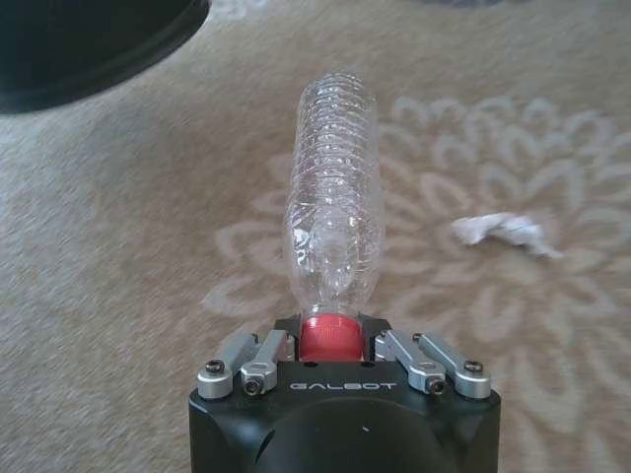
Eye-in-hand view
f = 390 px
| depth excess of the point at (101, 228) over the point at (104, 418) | 10.6 centimetres. |
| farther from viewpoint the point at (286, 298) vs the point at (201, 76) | The point at (201, 76). |
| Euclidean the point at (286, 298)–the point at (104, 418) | 15.1 centimetres. |
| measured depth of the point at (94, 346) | 29.8 centimetres. |
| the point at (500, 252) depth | 32.3 centimetres. |
